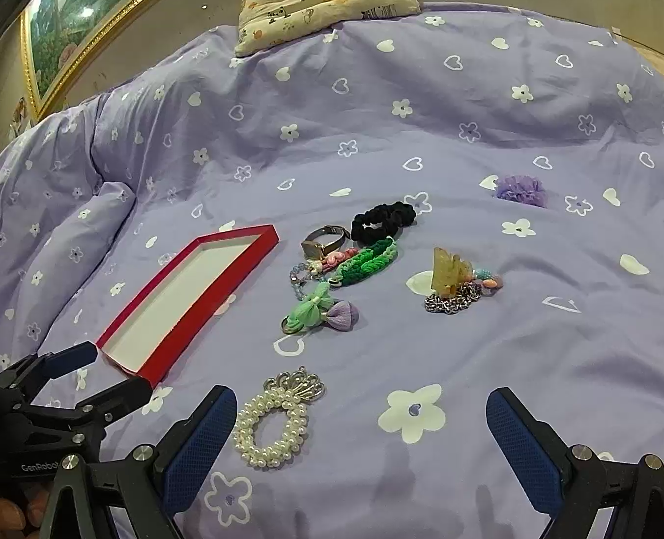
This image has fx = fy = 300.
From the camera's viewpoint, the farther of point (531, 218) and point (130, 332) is point (130, 332).
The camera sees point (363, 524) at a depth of 13 cm.
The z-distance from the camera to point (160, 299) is 46 cm.
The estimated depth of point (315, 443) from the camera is 18 cm.
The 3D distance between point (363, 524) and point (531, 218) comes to 36 cm.
